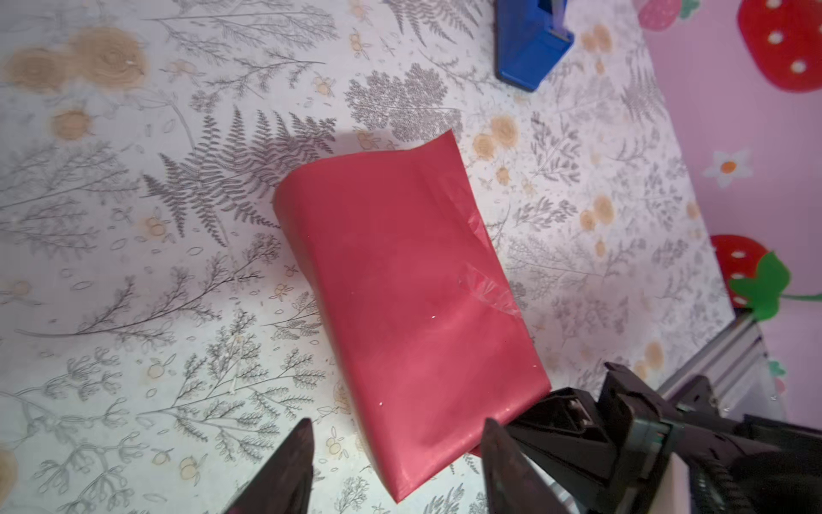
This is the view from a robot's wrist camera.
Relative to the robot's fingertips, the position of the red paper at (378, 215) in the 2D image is higher.
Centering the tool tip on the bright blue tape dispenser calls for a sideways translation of 15.1 centimeters to the right.
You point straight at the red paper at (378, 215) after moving 1.1 centimeters to the left and 3.3 centimeters up.
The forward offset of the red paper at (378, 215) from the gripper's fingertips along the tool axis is 12.1 centimeters.
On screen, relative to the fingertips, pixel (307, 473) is lower.
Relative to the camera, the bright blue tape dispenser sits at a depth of 30.8 centimeters.
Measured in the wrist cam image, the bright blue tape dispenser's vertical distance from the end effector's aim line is 15.6 centimeters up.
